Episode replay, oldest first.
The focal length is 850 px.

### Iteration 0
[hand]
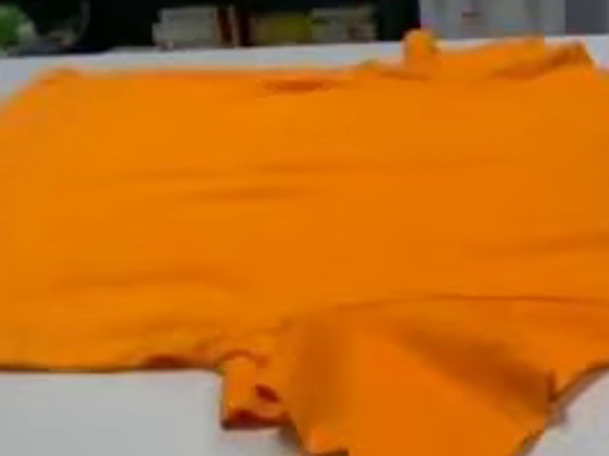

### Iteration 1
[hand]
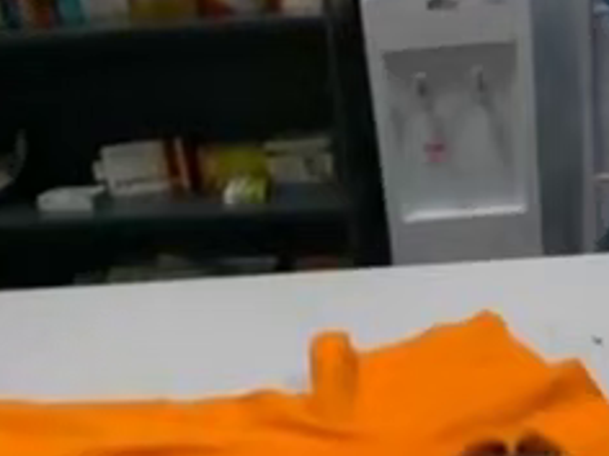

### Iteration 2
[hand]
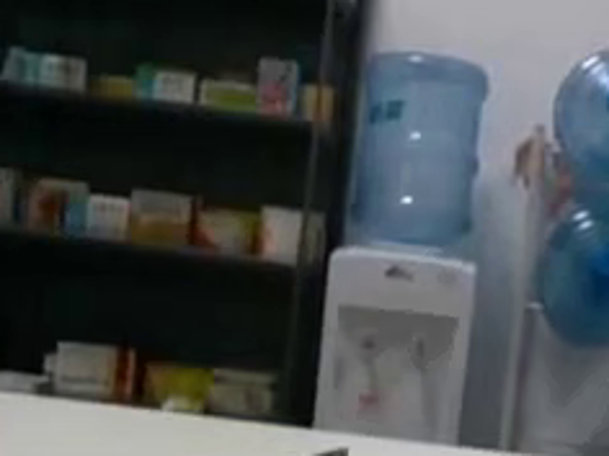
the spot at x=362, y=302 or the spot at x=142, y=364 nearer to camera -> The nearer one is the spot at x=362, y=302.
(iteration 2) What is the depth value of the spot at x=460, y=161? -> Approximately 1776 millimeters.
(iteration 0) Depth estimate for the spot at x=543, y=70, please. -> That's 665 millimeters.
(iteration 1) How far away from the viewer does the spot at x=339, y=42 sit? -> That's 1654 millimeters.
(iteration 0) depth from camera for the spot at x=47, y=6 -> 2354 millimeters, roughly.
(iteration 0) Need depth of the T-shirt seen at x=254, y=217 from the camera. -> That's 504 millimeters.
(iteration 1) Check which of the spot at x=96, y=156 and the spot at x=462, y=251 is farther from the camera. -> Probably the spot at x=96, y=156.
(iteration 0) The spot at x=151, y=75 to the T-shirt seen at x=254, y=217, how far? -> ~305 millimeters
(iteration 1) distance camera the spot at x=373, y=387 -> Its depth is about 476 millimeters.
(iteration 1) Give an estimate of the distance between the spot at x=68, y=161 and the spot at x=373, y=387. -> Around 1801 millimeters.
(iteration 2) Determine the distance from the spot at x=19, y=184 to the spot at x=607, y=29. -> My estimate is 1465 millimeters.
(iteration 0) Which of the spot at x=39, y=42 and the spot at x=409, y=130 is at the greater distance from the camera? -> It would be the spot at x=39, y=42.
